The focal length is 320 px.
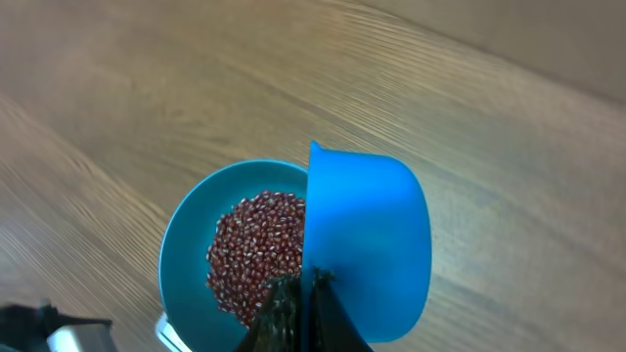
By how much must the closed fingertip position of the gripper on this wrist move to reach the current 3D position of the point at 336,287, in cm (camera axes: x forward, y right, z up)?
(0.5, 0.9, -0.1)

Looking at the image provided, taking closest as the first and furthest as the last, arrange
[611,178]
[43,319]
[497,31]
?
[43,319] → [611,178] → [497,31]

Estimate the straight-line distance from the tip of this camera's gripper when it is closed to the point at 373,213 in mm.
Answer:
32

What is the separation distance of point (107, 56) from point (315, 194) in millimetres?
520

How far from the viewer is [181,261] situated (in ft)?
0.94

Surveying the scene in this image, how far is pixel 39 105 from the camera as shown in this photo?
1.544 ft

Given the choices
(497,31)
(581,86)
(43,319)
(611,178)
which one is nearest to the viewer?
(43,319)

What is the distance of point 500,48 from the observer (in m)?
0.38

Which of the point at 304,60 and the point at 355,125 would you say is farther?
the point at 304,60

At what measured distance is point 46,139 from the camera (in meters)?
0.45

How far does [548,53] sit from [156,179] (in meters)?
0.50

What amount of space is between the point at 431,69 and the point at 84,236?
48.2 cm

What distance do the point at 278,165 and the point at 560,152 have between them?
30.4 cm

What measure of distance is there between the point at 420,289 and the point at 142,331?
1.192ft

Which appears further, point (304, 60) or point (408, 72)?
point (304, 60)

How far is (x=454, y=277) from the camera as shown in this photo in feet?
1.05

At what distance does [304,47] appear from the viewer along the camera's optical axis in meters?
0.43

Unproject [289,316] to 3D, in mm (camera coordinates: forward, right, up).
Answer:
(67, -5, -30)

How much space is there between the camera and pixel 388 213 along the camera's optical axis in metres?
0.10

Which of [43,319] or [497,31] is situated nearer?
[43,319]

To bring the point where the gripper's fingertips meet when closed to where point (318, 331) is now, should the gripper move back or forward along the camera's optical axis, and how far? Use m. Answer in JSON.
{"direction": "back", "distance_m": 0.032}

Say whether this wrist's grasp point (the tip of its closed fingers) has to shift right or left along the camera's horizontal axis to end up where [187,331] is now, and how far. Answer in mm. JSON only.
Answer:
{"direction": "left", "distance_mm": 100}

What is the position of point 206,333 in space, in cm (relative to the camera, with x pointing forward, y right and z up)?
(26.7, -8.8, -13.5)

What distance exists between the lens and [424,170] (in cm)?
35.5

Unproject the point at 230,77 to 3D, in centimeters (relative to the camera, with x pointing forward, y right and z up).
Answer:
(43.1, -10.9, 13.2)

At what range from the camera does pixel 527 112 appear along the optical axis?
354 millimetres

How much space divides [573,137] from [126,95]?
1.849 feet
